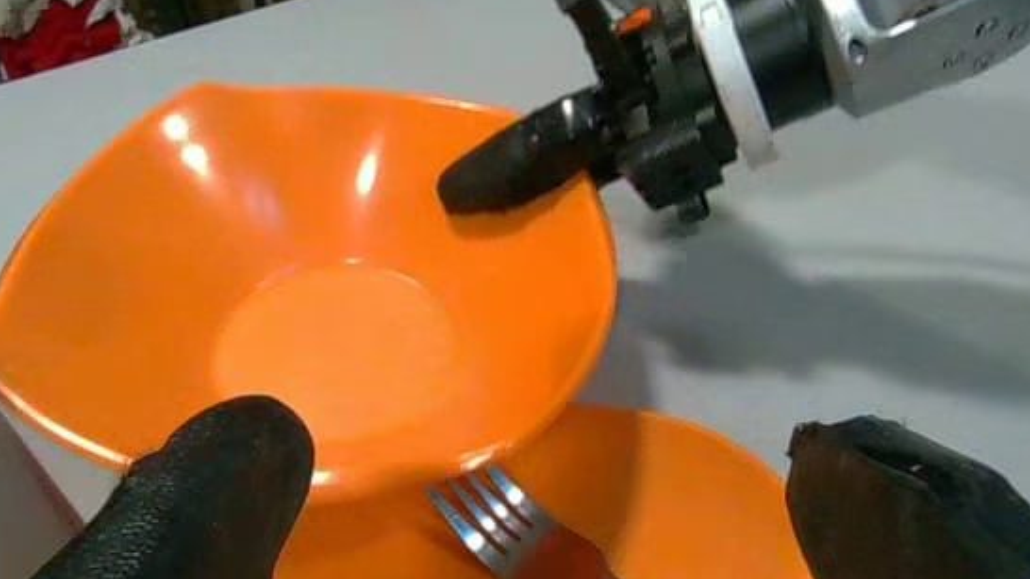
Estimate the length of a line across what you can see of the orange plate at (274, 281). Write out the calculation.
Real span ≈ 18.8 cm
Endpoints: (25, 235), (602, 343)
Span in the image = √((602 - 25)² + (343 - 235)²) = 587 px
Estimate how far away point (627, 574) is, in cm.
23.5
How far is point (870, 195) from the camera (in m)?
0.37
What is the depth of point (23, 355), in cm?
22.4
